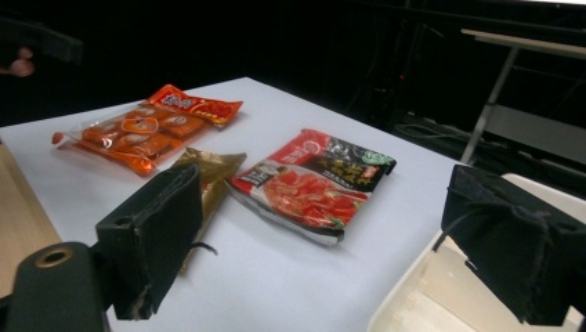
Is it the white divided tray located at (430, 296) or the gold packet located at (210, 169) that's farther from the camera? The gold packet.
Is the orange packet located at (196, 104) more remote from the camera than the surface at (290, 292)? Yes.
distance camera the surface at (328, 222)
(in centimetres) About 30.0cm.
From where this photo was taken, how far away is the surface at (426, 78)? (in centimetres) About 211.3cm.
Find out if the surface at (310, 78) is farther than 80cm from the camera Yes.
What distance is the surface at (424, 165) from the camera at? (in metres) About 0.477m.
